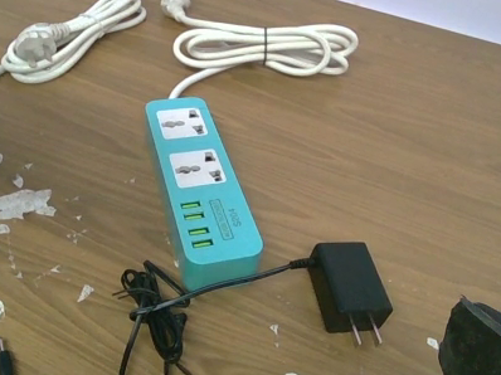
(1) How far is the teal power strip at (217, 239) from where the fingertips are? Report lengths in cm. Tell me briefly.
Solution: Close to 20cm.
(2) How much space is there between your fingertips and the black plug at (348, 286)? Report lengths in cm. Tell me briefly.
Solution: 21cm in a straight line.
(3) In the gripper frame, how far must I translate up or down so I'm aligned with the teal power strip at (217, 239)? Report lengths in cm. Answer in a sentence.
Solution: The gripper should go 10cm down.
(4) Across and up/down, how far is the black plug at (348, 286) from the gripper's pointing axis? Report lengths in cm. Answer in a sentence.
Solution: Move 8cm right and 12cm down.
